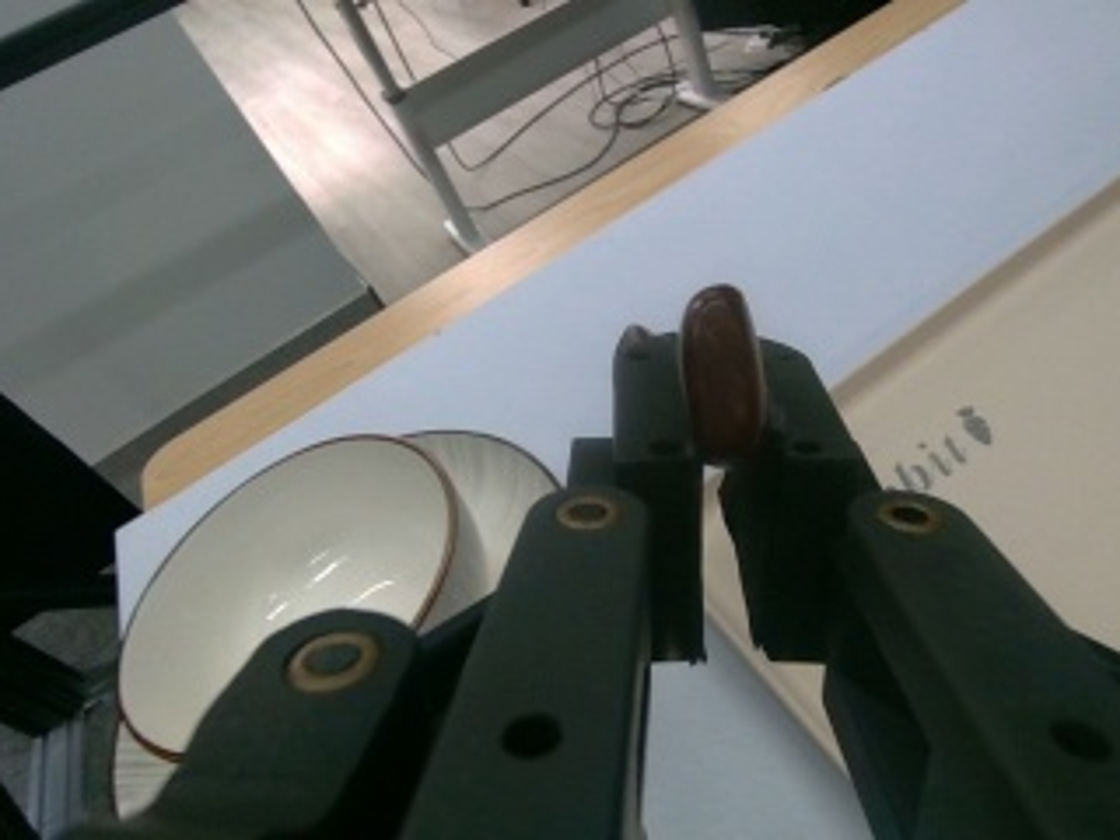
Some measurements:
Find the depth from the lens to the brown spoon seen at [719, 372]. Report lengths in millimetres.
approximately 94 millimetres

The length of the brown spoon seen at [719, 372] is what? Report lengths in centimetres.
approximately 2.2 centimetres

